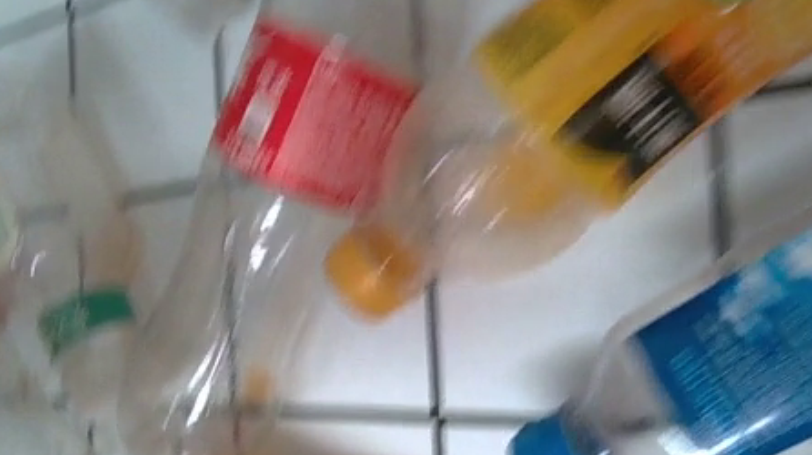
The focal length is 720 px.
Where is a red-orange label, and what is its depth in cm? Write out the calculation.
Pixel: (312, 113)
Opposite edges: (235, 87), (388, 142)
Apparent size = √((388 - 235)² + (142 - 87)²) = 163 px
True size ≈ 5.1 cm
Depth = focal length × true size / apparent size = 720 × 5.1 / 163 = 22.5 cm
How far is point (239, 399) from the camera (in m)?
0.311
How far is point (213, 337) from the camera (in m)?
0.321
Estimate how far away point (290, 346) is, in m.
0.299
